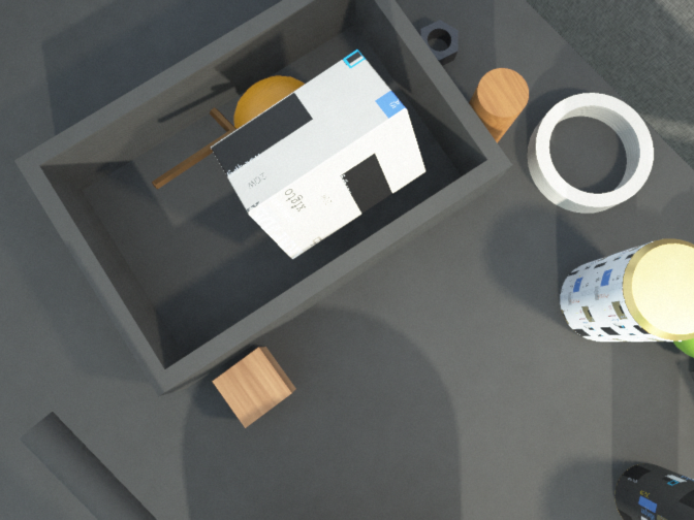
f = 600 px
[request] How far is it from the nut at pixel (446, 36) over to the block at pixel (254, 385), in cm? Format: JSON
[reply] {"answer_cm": 33.5}
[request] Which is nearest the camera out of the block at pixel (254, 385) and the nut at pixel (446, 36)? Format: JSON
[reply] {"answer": "block"}
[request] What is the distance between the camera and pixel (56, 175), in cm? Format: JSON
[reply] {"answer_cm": 46.1}
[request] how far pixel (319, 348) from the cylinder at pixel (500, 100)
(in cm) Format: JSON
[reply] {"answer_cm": 23.8}
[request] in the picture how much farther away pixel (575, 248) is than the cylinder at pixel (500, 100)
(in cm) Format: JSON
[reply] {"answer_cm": 7.4}
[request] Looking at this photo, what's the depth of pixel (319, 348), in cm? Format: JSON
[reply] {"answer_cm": 49.3}
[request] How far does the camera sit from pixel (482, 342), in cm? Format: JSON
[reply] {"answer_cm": 49.4}
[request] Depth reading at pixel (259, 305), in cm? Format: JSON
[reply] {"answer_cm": 49.5}
